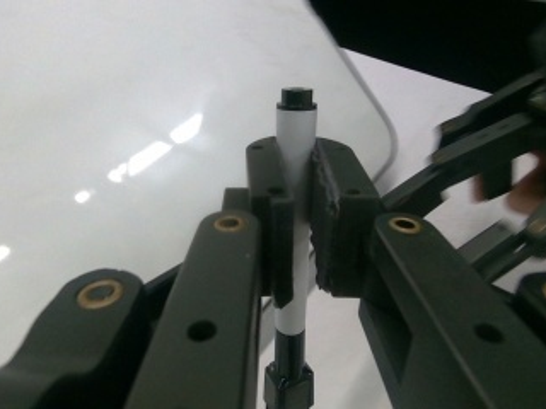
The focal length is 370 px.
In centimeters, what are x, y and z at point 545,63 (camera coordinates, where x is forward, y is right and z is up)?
(17.6, 13.0, 6.7)

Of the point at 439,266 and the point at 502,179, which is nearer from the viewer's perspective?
the point at 439,266

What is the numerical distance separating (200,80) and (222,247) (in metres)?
0.195

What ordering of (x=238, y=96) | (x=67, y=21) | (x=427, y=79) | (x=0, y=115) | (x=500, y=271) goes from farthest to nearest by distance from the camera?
(x=427, y=79), (x=238, y=96), (x=67, y=21), (x=0, y=115), (x=500, y=271)

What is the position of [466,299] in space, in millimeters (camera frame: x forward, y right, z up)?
(59, 31, -15)

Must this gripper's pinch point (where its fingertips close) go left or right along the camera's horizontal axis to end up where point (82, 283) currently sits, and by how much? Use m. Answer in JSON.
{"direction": "left", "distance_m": 0.038}

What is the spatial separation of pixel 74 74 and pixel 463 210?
1.011 feet

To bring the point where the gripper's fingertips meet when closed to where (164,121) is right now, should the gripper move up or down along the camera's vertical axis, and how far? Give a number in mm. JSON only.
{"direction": "up", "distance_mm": 45}

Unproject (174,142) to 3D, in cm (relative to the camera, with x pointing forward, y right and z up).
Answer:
(22.0, -5.9, 3.7)

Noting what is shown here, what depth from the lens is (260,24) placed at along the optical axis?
278mm

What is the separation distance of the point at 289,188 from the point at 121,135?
15.1 centimetres

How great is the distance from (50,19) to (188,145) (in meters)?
0.099

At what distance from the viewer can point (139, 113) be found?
0.213 meters

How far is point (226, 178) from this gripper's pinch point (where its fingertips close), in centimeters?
13.0

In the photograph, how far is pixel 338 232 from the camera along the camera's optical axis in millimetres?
85

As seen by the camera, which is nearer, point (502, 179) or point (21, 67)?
point (21, 67)

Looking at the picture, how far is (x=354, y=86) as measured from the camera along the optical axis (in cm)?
31.8

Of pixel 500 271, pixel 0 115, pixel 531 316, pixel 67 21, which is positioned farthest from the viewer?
pixel 67 21

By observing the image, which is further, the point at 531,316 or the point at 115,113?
the point at 115,113

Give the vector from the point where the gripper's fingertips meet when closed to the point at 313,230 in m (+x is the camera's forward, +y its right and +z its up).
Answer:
(-0.002, 0.007, -0.012)

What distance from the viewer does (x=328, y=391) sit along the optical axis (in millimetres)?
221

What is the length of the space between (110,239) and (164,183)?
43 mm

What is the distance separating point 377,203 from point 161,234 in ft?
0.484

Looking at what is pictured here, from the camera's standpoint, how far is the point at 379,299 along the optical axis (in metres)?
0.083

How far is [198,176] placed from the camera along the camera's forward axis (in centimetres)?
22.3

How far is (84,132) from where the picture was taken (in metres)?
0.195

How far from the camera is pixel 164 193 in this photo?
0.209 m
